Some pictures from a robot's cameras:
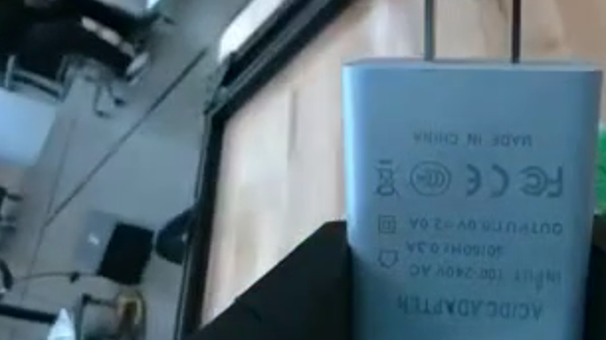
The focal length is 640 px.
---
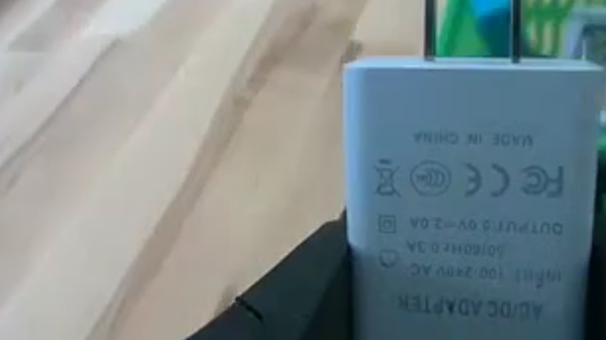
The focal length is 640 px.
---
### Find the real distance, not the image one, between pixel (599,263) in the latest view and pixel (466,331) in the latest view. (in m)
0.02

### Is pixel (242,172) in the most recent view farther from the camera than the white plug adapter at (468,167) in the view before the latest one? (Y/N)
Y

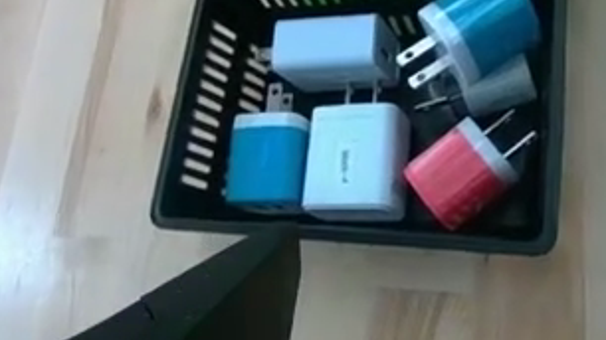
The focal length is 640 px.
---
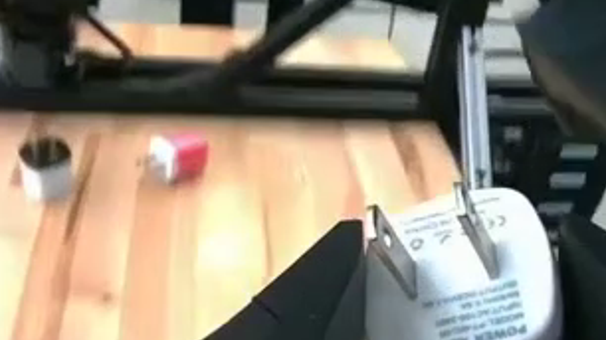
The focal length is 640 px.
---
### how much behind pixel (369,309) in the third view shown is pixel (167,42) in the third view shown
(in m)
0.09

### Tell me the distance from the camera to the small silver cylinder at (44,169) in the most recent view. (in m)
0.48

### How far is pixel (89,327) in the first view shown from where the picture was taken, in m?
3.31

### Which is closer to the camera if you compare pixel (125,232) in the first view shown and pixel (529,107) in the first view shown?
pixel (529,107) in the first view shown

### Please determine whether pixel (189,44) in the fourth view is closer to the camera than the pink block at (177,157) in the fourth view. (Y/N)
N

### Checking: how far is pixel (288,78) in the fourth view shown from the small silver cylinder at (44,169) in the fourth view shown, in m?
0.24

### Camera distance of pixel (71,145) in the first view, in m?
5.17

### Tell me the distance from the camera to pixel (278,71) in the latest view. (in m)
0.64

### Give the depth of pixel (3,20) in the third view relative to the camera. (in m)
0.42

